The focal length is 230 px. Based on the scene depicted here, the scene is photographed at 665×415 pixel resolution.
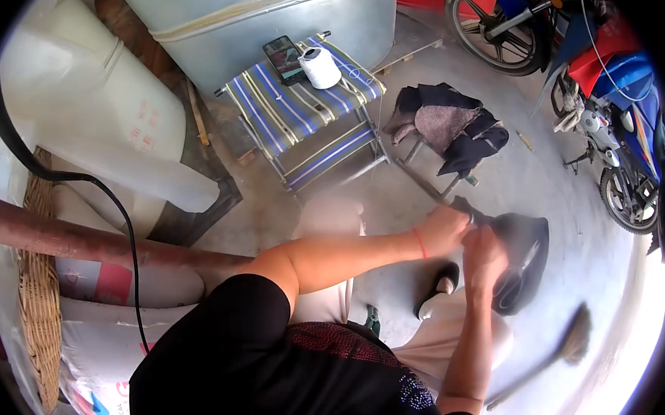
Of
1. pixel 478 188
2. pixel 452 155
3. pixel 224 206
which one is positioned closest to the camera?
pixel 452 155

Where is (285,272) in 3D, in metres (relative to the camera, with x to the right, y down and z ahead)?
(-0.056, 0.078, 0.267)

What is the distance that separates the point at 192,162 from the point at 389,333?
1043 millimetres

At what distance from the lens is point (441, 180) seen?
77.4 centimetres

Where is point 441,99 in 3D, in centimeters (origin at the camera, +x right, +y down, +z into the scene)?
(29.8, -29.3, 53.1)

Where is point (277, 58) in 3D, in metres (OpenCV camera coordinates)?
(-0.142, -0.401, 0.520)

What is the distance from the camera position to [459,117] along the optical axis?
52.9 centimetres

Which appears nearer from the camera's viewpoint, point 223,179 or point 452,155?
point 452,155

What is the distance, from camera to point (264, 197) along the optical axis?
851 mm

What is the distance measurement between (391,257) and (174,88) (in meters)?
1.436

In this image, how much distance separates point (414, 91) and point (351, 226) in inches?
18.30

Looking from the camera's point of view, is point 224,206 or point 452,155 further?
point 224,206

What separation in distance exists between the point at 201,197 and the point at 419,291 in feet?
2.625

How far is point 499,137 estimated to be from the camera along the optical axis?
0.519m

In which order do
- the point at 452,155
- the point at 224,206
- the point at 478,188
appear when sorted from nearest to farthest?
the point at 452,155 < the point at 478,188 < the point at 224,206

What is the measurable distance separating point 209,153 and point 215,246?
0.421 metres

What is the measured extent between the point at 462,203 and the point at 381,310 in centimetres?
52.7

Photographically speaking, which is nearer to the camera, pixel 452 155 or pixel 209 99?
pixel 452 155

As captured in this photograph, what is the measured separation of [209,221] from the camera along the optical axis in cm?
86.0

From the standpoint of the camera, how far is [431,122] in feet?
1.840

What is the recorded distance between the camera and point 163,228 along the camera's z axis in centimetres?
82.5

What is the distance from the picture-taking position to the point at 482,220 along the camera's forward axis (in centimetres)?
30.2

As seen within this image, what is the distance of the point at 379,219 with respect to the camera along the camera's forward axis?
2.631 feet
